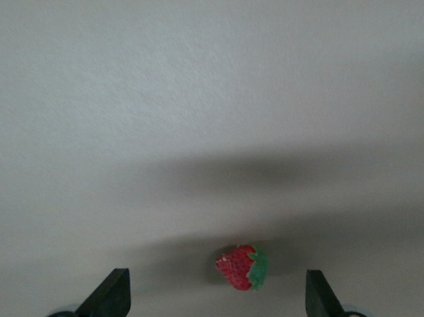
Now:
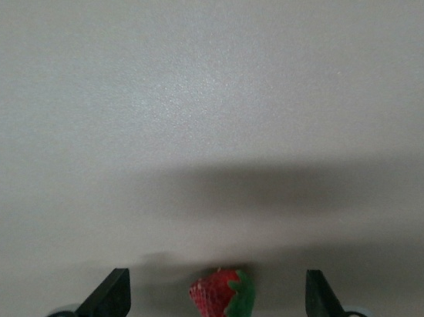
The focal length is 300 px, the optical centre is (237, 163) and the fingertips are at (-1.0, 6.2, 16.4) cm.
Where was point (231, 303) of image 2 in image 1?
[251, 269]
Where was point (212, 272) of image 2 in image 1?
[233, 247]
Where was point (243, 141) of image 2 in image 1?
[241, 133]
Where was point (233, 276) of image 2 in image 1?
[251, 250]
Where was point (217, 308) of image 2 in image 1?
[241, 274]
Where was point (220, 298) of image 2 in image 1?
[242, 266]
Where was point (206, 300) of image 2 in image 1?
[232, 268]
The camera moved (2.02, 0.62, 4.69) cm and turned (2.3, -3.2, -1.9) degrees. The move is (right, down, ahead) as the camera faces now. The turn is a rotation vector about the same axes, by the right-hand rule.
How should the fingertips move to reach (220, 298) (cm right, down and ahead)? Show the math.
Same point in image 1: (242, 266)
Lens distortion: small
Without the rotation = (242, 266) rotated by (-2.3, 3.2, 1.9) degrees = (255, 280)
Parallax in x = 255 - 220 = 35 px
Pixels from centre = 255 - 237 = 18 px
Depth = (focal length * move right - pixels from centre * move ahead) / parallax = (300 * 2.02 - 18 * 4.69) / 35 = (606 - 84.42) / 35 = 521.58 / 35 = 14.9 cm
Right of the camera = (x - centre x) * depth / focal length = (220 - 237) * 14.9 / 300 = -0.8 cm
Down from the camera = (y - centre y) * depth / focal length = (298 - 163) * 14.9 / 300 = 6.7 cm
From the fingertips = (right, down, depth) - fingertips = (-0.8, 6.7, 14.9) - (-1.0, 6.2, 16.4) = (0.2, 0.5, -1.5) cm
Between the fingers? yes
